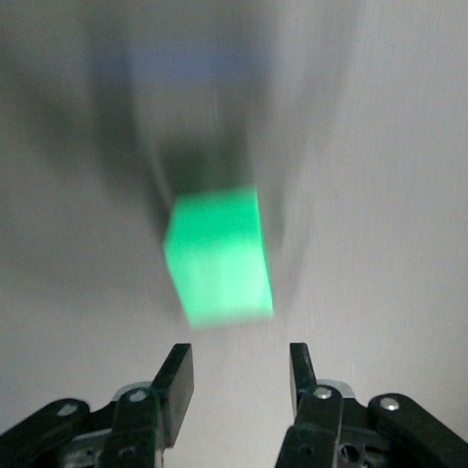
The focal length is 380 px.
tool tip to the green cube, distance please
I need it in m. No need to be exact. 0.07
